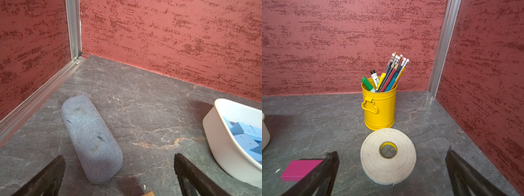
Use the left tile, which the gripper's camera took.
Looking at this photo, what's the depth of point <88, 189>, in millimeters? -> ~153 mm
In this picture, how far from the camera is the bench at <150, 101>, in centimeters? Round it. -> ~32 cm
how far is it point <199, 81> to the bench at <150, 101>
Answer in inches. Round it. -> ~11 in
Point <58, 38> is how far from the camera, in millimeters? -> ~343 mm
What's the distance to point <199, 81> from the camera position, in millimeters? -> ~491 mm
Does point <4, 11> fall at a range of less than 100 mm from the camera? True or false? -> False
